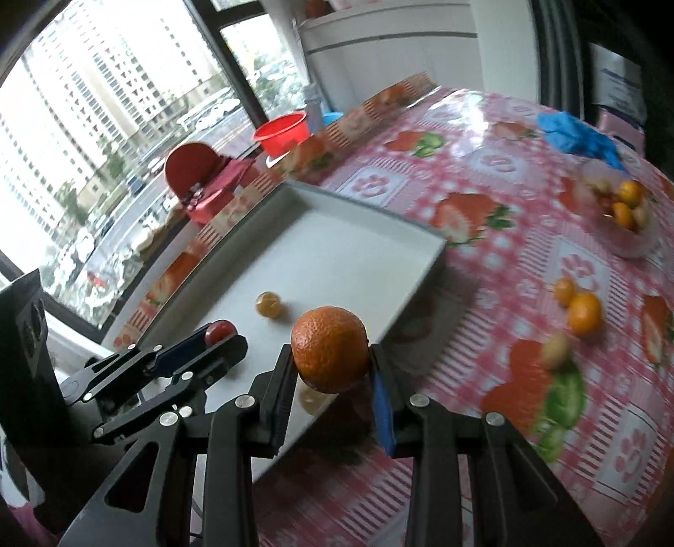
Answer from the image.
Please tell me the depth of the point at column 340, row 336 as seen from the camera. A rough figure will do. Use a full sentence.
The z-distance from the camera to the point at column 340, row 336 is 4 in.
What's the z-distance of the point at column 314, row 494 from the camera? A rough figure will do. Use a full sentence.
The distance from the camera to the point at column 314, row 494 is 6 in.
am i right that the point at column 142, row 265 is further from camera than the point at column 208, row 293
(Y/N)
Y
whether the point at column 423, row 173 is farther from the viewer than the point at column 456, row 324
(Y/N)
Y
